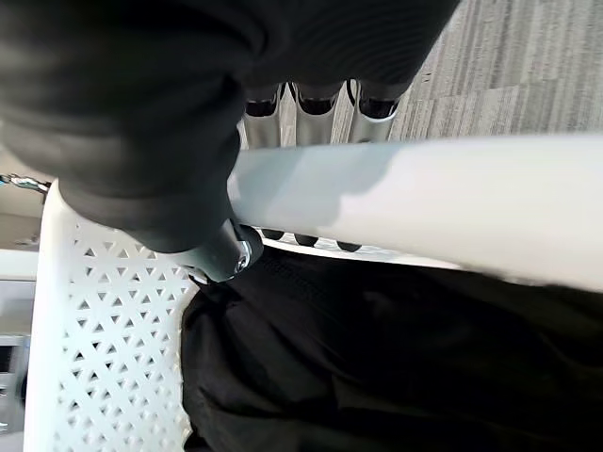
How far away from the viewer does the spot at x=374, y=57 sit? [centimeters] 6 cm
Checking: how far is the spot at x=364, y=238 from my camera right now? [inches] 3 in
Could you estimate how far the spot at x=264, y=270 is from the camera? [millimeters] 175 mm
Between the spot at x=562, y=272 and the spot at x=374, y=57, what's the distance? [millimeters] 59 mm
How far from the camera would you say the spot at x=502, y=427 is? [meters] 0.13 m
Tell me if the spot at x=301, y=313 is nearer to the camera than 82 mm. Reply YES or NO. NO
